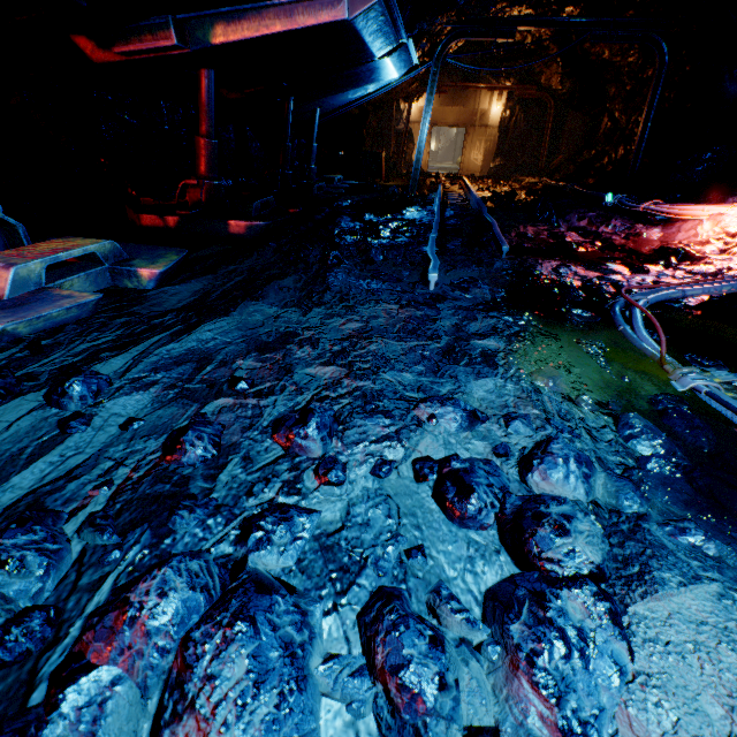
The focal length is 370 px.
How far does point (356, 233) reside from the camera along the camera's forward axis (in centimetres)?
511

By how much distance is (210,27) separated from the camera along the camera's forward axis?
3354mm

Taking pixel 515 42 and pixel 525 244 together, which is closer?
pixel 525 244

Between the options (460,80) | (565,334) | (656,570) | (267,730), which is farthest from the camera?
(460,80)

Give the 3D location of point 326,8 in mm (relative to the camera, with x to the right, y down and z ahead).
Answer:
(-359, -3077, 3150)

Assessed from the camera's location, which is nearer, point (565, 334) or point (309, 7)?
point (565, 334)

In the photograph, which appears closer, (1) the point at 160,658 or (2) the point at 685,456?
(1) the point at 160,658

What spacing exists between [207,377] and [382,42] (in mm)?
4441

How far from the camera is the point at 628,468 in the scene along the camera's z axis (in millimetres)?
1499

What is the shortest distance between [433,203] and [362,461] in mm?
8649

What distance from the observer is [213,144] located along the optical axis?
4.58 m

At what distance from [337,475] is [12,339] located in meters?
1.89

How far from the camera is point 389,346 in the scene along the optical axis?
221 centimetres

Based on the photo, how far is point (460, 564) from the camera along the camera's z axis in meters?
1.10

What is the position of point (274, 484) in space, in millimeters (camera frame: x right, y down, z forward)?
(-322, 397, 1265)

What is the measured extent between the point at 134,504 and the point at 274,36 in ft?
13.5

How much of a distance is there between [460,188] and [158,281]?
472 inches

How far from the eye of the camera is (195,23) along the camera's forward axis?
132 inches

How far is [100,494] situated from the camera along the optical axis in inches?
46.3

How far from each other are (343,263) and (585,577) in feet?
10.5

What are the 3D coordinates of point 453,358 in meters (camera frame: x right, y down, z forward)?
(0.49, -0.06, 2.13)

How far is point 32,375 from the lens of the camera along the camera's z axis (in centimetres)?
164

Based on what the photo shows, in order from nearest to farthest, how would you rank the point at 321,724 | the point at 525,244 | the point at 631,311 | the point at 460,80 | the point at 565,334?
the point at 321,724 < the point at 565,334 < the point at 631,311 < the point at 525,244 < the point at 460,80
